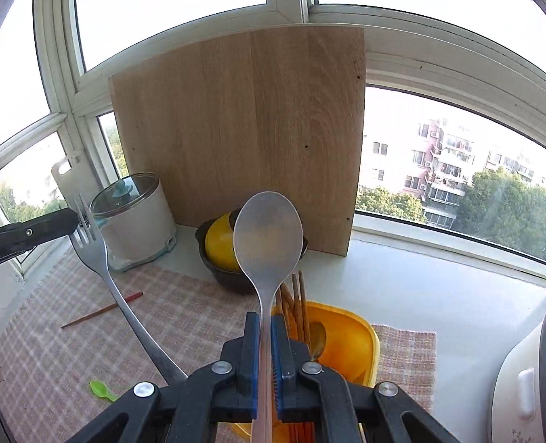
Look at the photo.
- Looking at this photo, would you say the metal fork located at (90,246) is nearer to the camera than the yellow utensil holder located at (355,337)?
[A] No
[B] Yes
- B
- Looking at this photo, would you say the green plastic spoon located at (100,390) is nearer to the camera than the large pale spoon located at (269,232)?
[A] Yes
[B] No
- B
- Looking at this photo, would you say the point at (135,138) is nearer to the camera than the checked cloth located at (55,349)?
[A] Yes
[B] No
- B
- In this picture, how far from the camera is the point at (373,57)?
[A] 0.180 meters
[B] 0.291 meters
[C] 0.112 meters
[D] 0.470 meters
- B
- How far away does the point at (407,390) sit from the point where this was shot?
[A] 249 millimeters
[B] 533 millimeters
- A
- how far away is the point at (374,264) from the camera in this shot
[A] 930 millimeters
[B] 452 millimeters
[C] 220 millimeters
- B
